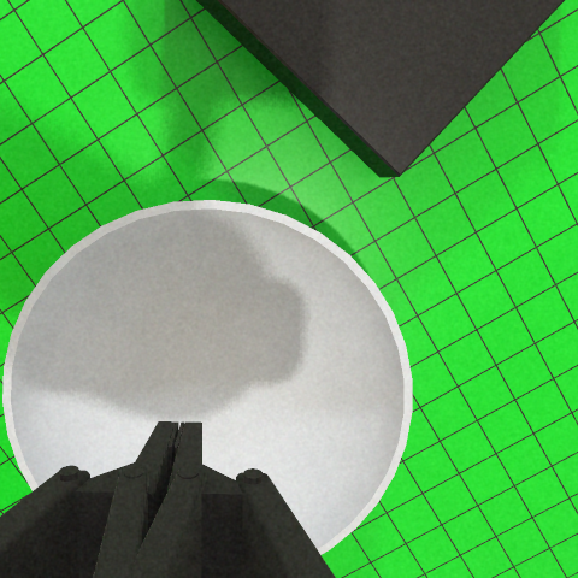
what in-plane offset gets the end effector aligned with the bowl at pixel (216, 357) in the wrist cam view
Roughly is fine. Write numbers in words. right: six millimetres; up: eight millimetres
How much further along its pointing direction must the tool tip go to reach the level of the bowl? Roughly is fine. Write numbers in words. seventy-five millimetres
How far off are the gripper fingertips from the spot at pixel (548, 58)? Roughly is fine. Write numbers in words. two hundred six millimetres
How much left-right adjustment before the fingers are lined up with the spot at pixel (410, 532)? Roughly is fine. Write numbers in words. right: ninety-six millimetres
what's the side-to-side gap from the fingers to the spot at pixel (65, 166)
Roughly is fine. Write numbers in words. left: fifty-four millimetres
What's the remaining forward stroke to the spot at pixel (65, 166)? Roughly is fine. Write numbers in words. seventy-eight millimetres
